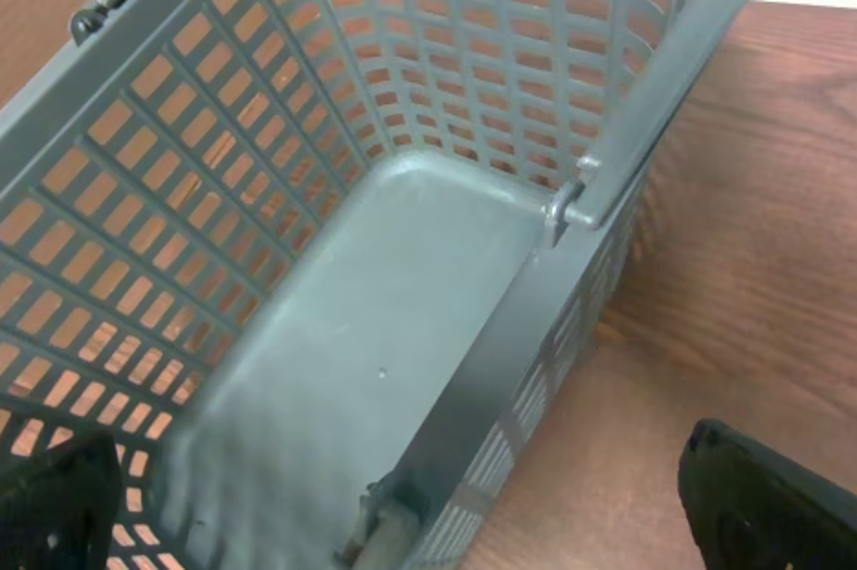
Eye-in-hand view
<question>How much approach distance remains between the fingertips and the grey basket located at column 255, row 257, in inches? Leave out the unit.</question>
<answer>13.4</answer>
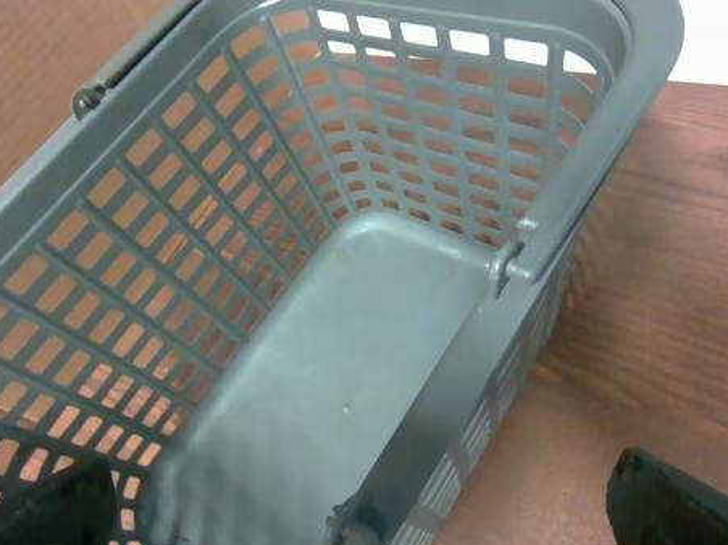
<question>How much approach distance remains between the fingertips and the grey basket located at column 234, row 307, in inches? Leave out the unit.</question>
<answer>13.0</answer>
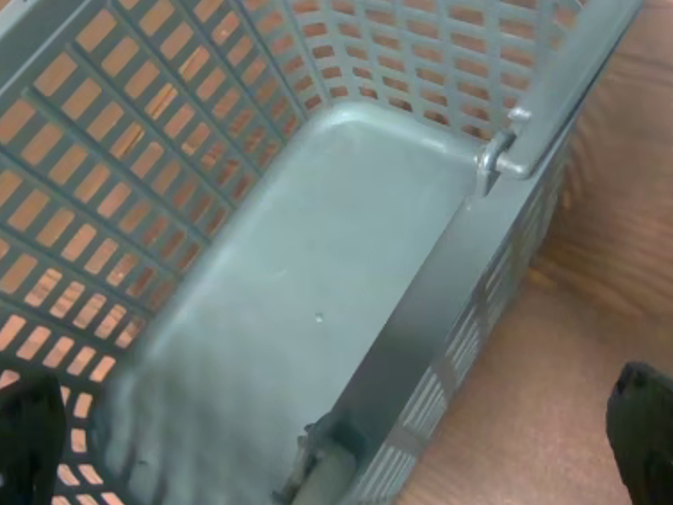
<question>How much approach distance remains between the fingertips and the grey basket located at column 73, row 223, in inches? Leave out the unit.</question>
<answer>10.3</answer>
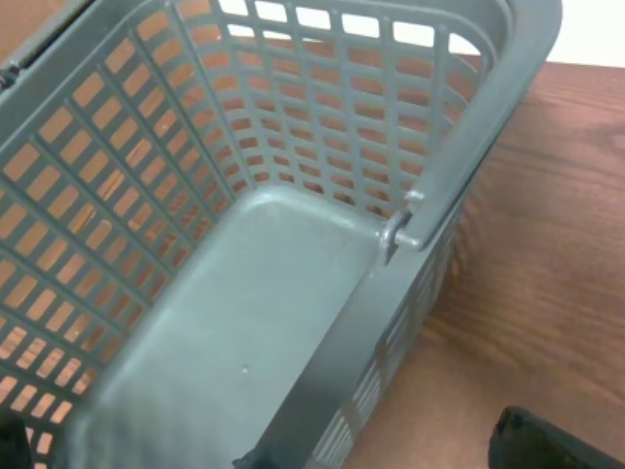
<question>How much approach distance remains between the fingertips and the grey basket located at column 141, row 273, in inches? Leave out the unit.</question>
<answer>13.4</answer>
